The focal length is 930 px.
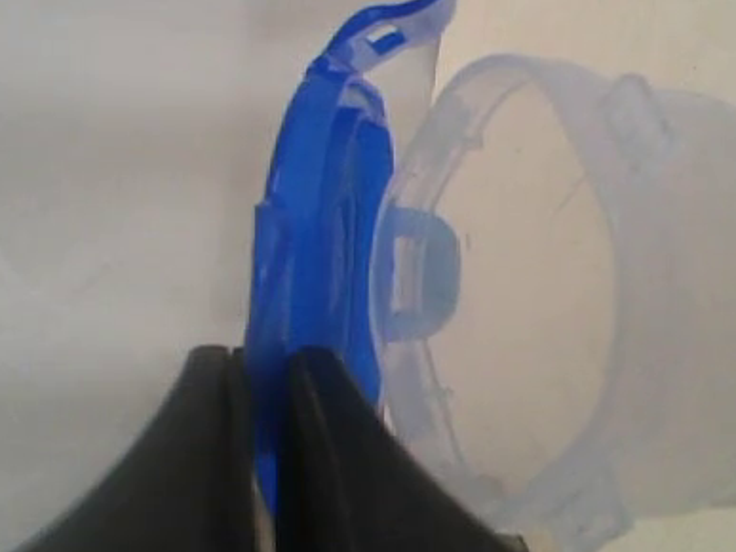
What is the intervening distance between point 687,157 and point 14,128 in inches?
15.57

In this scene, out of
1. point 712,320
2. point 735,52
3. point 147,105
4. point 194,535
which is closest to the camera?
point 194,535

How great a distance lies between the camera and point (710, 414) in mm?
153

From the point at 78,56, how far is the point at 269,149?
114mm

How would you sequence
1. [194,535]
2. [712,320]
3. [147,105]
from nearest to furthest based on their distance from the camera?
[194,535]
[712,320]
[147,105]

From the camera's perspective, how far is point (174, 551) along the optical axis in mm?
70

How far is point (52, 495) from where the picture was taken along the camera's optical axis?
51.4cm

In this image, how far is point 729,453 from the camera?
161mm

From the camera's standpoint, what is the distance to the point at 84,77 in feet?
1.554

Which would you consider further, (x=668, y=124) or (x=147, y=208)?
(x=147, y=208)

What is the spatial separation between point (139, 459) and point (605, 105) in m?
0.092

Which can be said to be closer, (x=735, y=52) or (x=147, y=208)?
(x=735, y=52)

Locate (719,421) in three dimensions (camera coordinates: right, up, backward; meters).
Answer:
(0.054, -0.022, -0.155)

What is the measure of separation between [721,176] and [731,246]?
0.040 feet

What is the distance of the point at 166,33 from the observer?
484 mm

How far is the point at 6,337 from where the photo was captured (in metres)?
0.487

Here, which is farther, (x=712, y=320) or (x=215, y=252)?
(x=215, y=252)

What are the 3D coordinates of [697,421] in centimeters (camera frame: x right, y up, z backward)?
(5.0, -2.2, -15.3)

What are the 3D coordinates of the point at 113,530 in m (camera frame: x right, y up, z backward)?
(-0.020, -0.020, -0.074)

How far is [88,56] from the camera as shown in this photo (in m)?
0.472

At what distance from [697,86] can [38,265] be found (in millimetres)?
328

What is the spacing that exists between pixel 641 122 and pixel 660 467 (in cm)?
5.5

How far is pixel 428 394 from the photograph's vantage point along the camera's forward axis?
184mm
